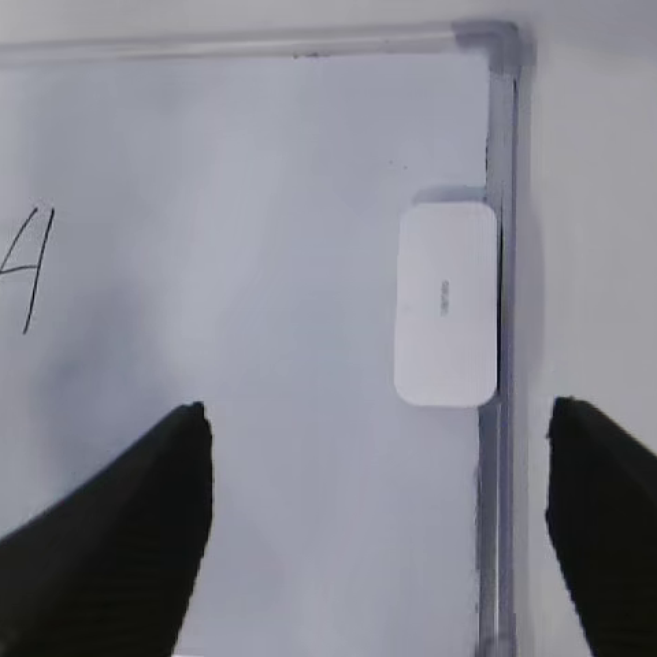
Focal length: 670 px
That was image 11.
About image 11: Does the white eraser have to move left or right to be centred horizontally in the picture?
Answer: Left.
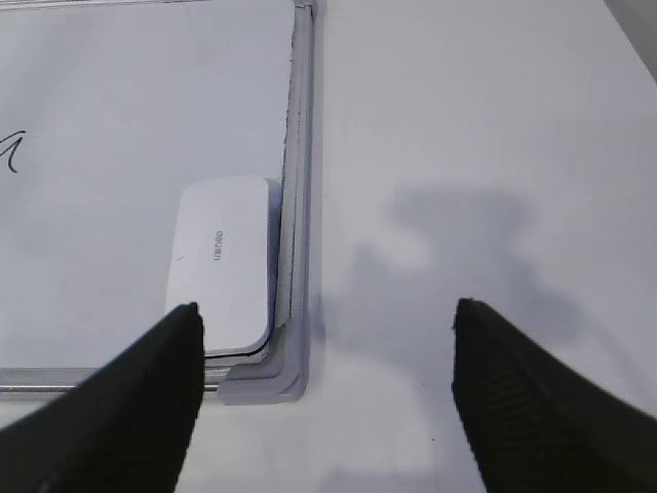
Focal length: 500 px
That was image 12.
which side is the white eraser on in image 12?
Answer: Left.
